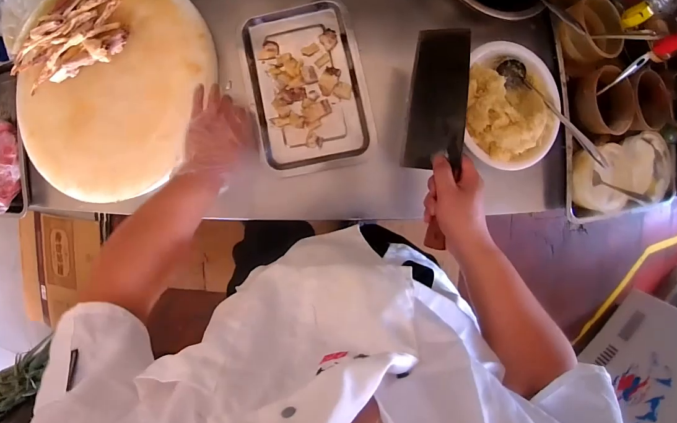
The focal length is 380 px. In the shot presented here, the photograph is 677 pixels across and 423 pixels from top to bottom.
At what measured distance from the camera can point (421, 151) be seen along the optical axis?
1.821ft

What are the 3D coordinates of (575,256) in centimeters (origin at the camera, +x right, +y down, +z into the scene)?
(129.2, 29.2, 176.6)

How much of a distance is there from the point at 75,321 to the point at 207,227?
1288 mm

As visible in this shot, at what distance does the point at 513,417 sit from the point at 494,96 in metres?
0.512

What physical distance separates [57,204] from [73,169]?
7.31 inches

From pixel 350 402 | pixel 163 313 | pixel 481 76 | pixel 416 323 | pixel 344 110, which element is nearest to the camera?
pixel 350 402

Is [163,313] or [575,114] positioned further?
[163,313]

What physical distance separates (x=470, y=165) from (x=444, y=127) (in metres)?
0.066

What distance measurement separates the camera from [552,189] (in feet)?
2.481

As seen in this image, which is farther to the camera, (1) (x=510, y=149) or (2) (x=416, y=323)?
(1) (x=510, y=149)

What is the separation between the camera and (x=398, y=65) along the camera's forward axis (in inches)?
28.59

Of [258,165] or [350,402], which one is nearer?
[350,402]

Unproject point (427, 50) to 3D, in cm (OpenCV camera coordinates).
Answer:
(14.1, -23.6, 52.7)

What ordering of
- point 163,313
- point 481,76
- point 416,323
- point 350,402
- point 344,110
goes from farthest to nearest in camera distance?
point 163,313, point 344,110, point 481,76, point 416,323, point 350,402

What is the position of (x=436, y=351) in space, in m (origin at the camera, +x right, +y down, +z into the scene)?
(0.088, 0.124, 0.312)

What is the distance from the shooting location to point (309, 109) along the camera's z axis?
649 millimetres

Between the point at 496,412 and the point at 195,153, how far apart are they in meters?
0.499

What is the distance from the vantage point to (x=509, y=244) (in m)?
1.632

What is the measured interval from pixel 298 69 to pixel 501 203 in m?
0.498

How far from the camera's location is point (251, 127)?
2.227ft

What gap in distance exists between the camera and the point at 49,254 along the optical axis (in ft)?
5.029

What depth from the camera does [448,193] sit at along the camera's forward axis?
47.8 cm

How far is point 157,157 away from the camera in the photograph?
1.997ft
